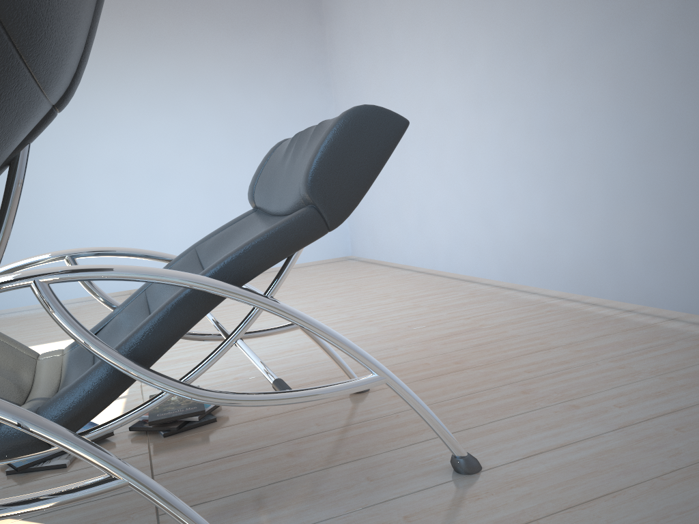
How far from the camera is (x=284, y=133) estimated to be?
6.27 m

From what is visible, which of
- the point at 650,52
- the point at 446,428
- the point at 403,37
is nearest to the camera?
the point at 446,428

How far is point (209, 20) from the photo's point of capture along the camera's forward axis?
5.92 meters

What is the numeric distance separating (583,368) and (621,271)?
97 centimetres

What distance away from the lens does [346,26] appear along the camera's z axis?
19.1 feet

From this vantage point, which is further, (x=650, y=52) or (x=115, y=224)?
(x=115, y=224)

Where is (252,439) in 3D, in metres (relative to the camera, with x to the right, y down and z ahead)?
(-0.31, 0.57, 1.94)

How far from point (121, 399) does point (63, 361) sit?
0.81 metres

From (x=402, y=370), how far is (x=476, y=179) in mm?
2017

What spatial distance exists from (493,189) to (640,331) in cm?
156

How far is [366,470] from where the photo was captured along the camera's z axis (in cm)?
164

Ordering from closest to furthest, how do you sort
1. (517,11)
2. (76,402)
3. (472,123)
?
1. (76,402)
2. (517,11)
3. (472,123)

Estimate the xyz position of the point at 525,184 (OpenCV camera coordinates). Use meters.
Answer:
(1.06, -0.46, 3.62)

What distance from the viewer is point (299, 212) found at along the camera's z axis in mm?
1411

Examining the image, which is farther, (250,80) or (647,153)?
(250,80)

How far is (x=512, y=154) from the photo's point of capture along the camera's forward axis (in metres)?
3.70

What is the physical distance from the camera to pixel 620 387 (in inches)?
79.7

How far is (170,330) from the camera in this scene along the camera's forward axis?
1.33 metres

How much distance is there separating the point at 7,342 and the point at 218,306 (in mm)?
2778

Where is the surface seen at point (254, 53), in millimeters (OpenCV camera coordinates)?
(-959, -2101, 6097)

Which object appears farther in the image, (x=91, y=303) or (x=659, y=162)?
(x=91, y=303)

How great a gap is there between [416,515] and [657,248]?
2.00 m

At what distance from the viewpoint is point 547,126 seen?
133 inches
